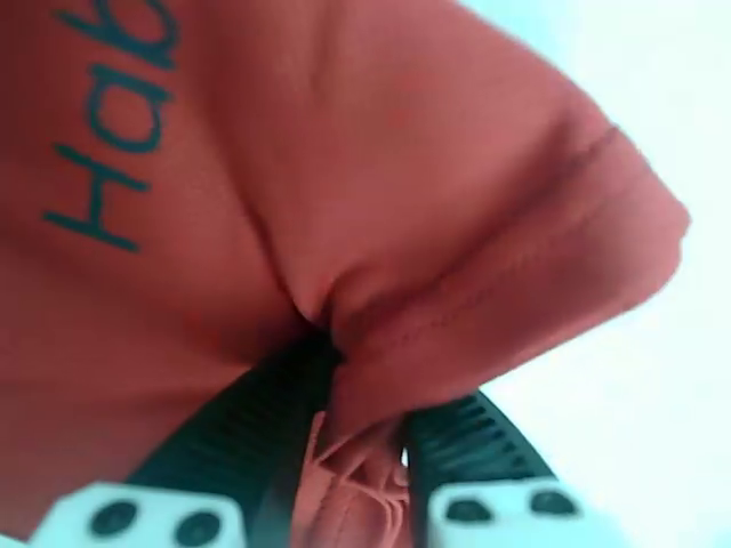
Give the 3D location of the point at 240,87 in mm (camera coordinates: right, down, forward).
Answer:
(-23, -32, 87)

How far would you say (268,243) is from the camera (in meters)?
0.10

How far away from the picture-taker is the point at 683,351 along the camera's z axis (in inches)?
4.62

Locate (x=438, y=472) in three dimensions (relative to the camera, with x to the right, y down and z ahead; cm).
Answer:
(1.0, 3.3, 8.5)

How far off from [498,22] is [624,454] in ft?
0.36

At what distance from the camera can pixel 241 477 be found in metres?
0.08

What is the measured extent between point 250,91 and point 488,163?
0.142ft

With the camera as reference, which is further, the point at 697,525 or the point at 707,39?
the point at 697,525

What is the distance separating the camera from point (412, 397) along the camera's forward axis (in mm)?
102

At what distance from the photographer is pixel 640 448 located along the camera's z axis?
5.22 inches

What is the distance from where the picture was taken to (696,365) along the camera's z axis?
0.12 m

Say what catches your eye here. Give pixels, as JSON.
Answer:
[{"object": "red shirt", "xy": [344, 171]}]

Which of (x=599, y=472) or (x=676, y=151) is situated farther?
(x=599, y=472)

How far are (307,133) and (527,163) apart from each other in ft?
0.13

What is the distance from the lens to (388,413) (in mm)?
104

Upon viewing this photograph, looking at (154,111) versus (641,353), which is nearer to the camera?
(154,111)

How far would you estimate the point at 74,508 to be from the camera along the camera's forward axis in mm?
72

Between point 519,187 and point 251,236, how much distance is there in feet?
0.17
